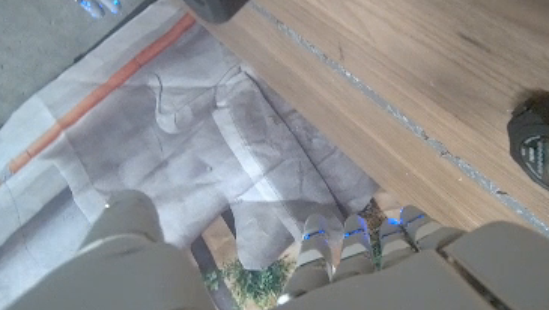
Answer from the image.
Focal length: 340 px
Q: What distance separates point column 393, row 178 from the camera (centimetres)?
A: It's 47.1 centimetres away.
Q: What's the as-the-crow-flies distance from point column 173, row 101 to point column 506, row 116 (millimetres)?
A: About 711 millimetres apart.
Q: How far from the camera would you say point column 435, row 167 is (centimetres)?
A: It's about 33.4 centimetres away.
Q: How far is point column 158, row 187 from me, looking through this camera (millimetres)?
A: About 734 millimetres from the camera.
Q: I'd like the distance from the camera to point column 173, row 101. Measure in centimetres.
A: About 80.6 centimetres.
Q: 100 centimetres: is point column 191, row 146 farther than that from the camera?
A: no
